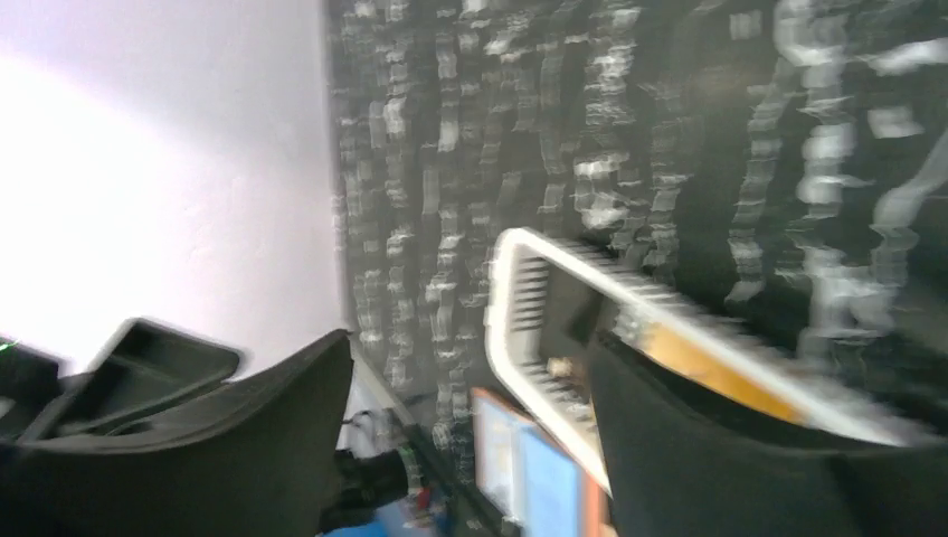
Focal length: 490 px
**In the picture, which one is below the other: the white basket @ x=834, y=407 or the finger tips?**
the white basket @ x=834, y=407

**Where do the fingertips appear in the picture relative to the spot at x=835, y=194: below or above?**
below

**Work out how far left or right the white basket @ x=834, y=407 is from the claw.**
right by 12.3 centimeters

